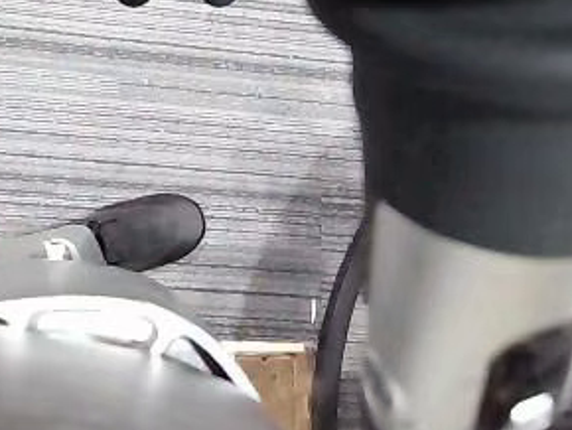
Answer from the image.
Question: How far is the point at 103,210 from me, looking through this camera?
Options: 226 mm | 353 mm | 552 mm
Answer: 552 mm

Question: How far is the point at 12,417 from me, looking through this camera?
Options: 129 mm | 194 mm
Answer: 129 mm

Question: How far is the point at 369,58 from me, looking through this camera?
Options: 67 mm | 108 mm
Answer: 67 mm

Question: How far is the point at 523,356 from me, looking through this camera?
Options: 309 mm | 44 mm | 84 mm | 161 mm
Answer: 84 mm

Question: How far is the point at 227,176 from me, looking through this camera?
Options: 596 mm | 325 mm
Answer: 596 mm

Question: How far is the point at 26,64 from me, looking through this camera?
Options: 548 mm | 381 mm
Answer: 548 mm

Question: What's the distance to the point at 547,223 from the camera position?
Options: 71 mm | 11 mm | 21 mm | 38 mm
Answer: 71 mm

